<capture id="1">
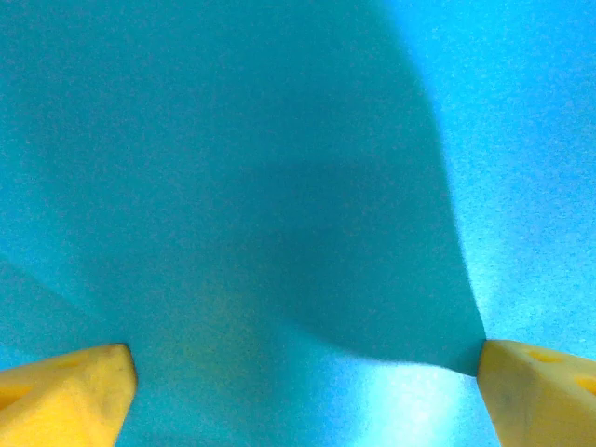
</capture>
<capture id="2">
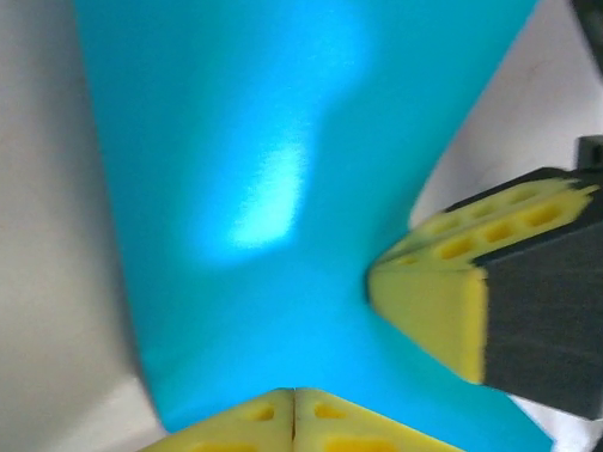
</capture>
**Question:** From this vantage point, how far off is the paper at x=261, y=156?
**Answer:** 4.4 inches

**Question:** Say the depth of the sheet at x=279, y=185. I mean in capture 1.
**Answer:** 3.1 inches

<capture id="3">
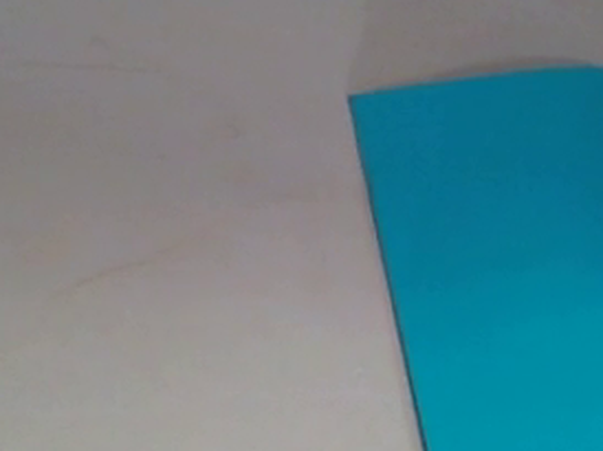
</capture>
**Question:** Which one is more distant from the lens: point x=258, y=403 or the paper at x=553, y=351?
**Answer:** the paper at x=553, y=351

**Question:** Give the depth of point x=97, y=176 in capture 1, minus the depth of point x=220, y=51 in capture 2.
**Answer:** -0.8 inches

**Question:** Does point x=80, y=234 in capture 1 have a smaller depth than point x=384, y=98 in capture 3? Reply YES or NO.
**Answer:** YES

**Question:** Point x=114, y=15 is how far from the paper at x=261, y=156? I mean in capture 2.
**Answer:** 1.6 inches

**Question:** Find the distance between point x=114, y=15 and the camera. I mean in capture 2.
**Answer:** 3.4 inches

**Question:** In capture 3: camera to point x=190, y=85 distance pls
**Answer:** 8.0 inches

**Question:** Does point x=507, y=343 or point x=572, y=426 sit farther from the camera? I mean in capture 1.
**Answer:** point x=507, y=343

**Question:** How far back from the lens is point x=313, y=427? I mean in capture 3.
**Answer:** 7.8 inches

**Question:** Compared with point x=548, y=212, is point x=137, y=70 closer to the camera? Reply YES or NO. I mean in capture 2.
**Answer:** YES

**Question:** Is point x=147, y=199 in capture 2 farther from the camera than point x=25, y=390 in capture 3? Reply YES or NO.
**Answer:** NO

